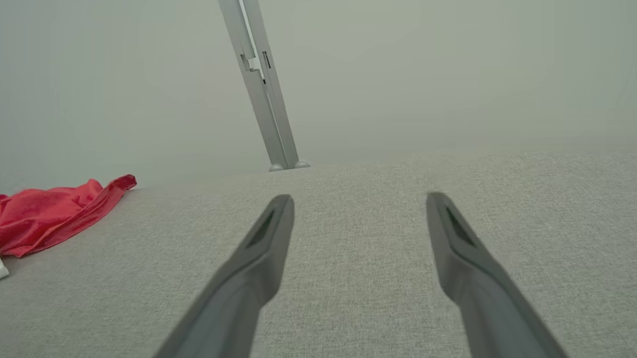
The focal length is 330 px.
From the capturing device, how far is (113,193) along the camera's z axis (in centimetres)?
52.0

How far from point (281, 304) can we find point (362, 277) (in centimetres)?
6.8

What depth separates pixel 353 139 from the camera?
2.563 ft

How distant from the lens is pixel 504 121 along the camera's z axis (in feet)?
2.307

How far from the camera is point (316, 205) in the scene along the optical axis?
384mm

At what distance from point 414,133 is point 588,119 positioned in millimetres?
379

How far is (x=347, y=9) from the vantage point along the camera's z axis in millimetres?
647

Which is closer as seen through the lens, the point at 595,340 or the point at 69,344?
the point at 595,340

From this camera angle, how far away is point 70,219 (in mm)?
442

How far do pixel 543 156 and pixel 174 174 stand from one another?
0.837 m

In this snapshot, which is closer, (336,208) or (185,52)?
(336,208)

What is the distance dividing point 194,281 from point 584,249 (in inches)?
13.22

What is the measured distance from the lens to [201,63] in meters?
0.747

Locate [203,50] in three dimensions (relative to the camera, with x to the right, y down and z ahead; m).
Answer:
(-0.246, -0.278, 0.731)

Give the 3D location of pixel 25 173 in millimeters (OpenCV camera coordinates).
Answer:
(-828, -15, 983)

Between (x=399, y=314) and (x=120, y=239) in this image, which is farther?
(x=120, y=239)

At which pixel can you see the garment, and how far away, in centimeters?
(6, 226), 41.9 centimeters

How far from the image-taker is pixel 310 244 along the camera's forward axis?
32.2cm
